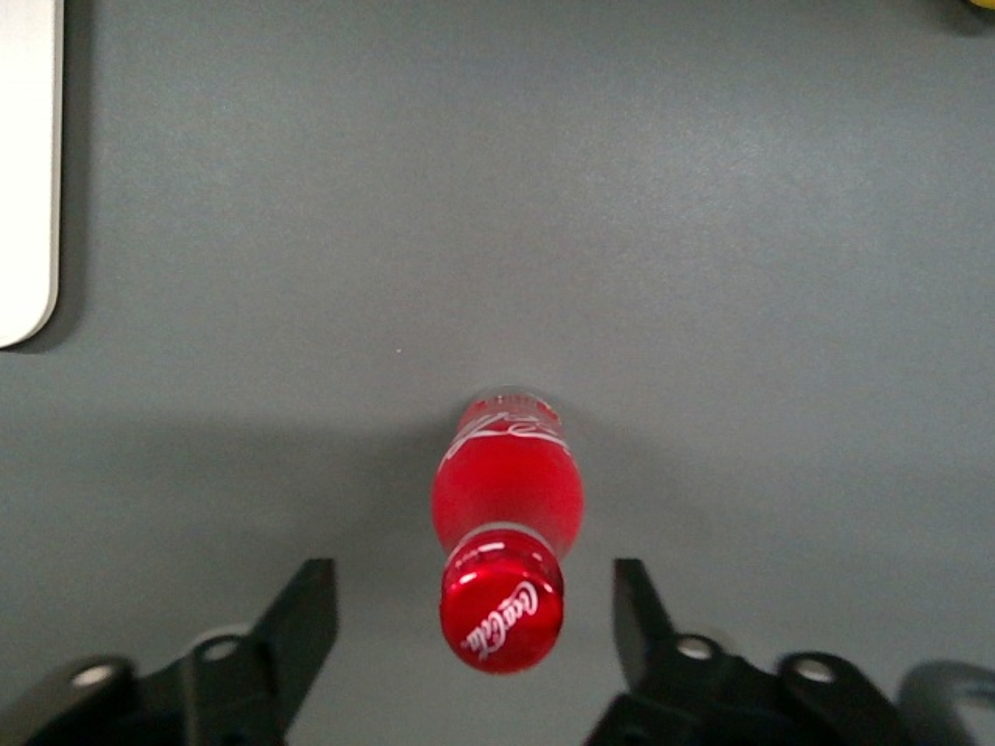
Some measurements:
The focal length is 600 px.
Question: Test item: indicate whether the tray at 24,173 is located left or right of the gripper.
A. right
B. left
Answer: B

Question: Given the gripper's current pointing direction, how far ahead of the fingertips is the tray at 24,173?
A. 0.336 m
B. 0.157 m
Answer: B

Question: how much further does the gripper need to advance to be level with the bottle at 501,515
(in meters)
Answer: 0.012 m.

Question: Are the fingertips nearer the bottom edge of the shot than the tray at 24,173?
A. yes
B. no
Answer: A

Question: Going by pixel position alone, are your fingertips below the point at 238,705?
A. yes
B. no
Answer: B

